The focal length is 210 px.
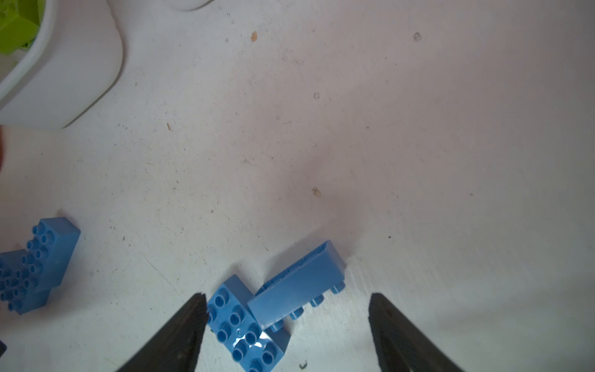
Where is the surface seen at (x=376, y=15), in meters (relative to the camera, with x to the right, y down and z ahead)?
(0.067, -0.117, 0.154)

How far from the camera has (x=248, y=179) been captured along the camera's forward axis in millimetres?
175

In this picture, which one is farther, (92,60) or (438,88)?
(92,60)

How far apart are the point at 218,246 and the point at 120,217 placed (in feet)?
0.371

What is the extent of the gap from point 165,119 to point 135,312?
0.175m

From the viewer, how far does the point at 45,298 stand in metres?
0.229

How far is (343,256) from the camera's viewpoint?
0.502 ft

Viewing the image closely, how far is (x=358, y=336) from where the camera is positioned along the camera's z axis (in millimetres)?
148

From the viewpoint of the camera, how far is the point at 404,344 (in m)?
0.068

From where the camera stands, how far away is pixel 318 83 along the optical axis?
163 millimetres

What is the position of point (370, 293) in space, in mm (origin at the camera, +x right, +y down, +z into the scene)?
(59, 72, 147)

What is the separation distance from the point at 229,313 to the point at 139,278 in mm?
108

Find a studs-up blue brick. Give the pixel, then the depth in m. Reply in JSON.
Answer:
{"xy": [245, 325], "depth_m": 0.151}

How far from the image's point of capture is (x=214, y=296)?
6.17 inches

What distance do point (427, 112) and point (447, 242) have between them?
0.082 metres

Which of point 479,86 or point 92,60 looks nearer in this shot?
point 479,86

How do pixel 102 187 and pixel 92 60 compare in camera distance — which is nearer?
pixel 92 60

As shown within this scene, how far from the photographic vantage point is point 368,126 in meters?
0.153

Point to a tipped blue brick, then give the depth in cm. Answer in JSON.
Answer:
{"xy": [299, 283], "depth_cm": 13.0}
